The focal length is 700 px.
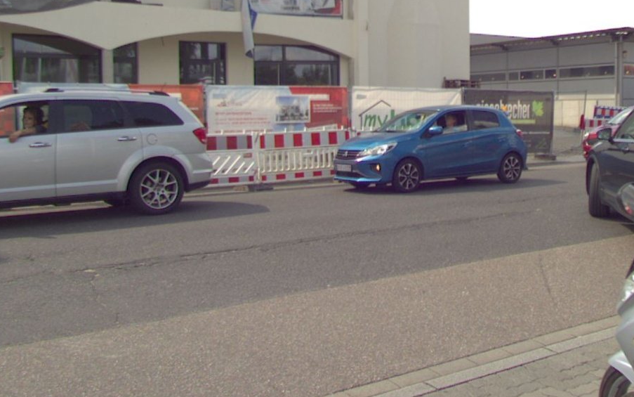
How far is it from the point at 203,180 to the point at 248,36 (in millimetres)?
13165

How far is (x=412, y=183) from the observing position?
38.7 feet

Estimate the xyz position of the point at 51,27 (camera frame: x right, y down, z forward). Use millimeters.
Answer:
(-7321, -4648, 19933)

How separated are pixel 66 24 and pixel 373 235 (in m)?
15.1

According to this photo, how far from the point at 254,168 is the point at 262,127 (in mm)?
876

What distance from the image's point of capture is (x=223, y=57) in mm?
28865

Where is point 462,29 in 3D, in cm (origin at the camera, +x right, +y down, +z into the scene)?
(591, -667, 2758)

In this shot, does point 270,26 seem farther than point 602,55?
No

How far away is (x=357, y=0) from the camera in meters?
24.3

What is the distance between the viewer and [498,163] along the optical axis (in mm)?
12668

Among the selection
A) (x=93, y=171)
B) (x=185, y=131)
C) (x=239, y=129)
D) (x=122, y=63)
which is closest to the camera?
(x=93, y=171)

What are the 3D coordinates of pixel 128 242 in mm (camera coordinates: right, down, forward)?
(-2044, 453, 8039)

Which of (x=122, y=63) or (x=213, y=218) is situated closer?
(x=213, y=218)

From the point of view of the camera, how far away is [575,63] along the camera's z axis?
3397 cm

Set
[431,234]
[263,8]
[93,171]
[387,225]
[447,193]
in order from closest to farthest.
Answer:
1. [431,234]
2. [387,225]
3. [93,171]
4. [447,193]
5. [263,8]

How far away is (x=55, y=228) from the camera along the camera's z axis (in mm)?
9151

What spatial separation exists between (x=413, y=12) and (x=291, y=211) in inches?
689

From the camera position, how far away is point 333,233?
8.28 m

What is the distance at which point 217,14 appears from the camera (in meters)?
22.1

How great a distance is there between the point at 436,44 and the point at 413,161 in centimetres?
1529

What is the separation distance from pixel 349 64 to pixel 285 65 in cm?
227

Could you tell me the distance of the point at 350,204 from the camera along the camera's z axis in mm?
10934

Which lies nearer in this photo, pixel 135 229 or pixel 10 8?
pixel 135 229
